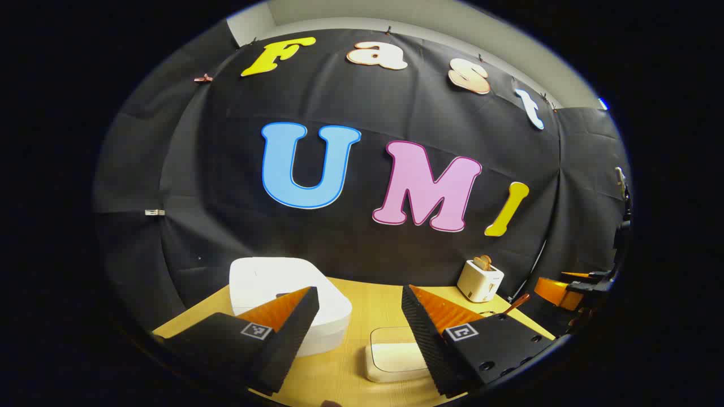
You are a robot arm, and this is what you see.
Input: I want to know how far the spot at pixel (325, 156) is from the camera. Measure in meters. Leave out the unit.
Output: 0.537
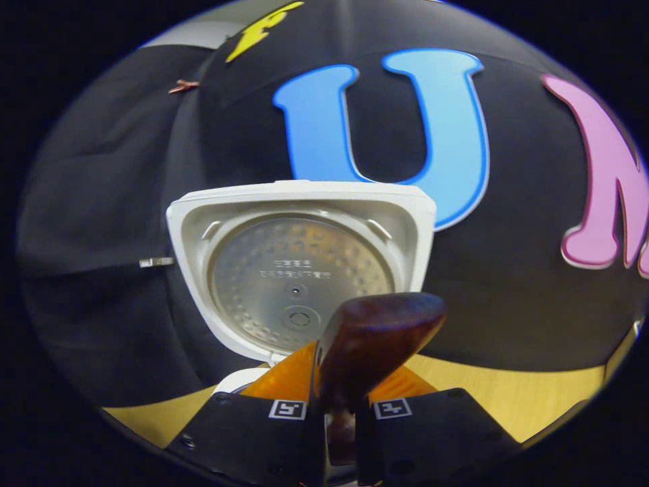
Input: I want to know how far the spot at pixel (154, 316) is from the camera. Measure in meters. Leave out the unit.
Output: 0.525
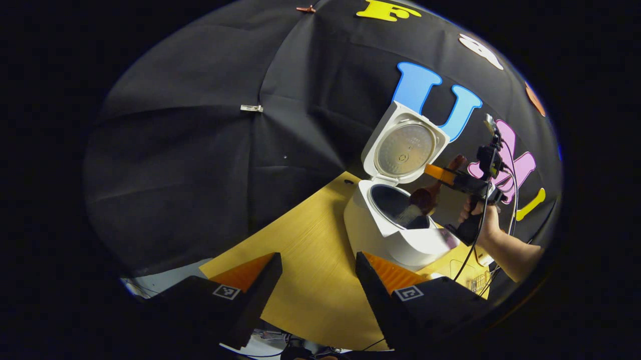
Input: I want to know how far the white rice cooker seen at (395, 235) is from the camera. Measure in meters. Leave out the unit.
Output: 0.247
